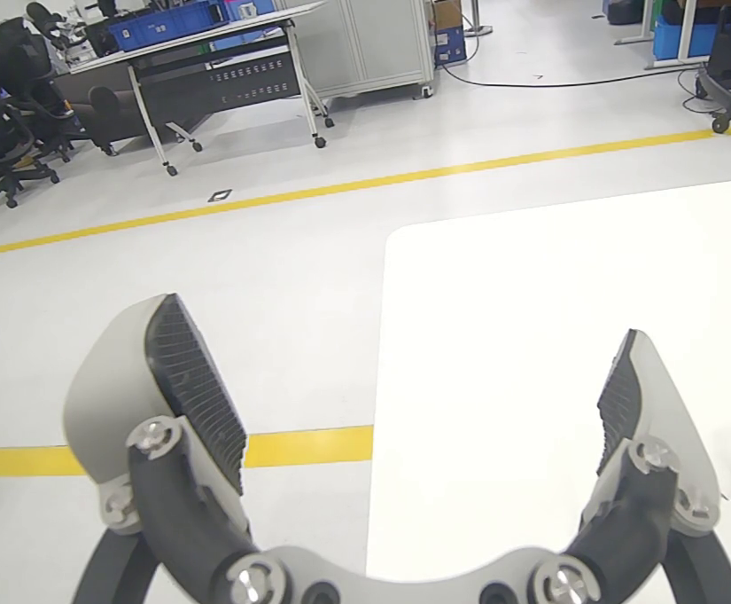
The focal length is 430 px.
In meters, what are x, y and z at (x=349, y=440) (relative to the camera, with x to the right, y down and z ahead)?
(-0.045, 0.396, 1.218)

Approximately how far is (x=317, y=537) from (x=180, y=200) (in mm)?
2391

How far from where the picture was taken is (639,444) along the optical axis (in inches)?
3.14

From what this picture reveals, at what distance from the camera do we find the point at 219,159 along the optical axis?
3.22m

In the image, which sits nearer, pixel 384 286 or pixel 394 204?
pixel 384 286

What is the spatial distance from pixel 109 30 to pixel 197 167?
3.207 ft

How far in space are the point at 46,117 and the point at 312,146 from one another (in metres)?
2.52

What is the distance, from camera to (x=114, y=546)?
0.08 m

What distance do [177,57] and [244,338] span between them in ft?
7.65

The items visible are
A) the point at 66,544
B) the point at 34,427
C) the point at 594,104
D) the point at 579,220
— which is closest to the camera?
the point at 579,220

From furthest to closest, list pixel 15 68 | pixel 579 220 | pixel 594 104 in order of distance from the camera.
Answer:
pixel 15 68 > pixel 594 104 > pixel 579 220

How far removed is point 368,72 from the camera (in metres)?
3.44

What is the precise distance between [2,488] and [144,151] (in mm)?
3092

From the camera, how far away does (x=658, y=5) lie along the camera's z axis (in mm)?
3169

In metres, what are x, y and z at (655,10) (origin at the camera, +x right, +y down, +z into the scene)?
(2.468, -2.520, 3.287)

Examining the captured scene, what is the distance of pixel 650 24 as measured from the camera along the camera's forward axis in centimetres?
345.4

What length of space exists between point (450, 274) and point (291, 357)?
118.3cm

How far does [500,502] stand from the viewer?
26.7 cm

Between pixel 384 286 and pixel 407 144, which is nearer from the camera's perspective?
pixel 384 286

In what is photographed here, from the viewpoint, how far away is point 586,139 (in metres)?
2.27

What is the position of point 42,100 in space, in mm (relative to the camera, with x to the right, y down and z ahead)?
(-2669, -1661, 3693)

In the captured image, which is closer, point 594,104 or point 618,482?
point 618,482

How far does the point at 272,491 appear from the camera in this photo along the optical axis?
116.8cm
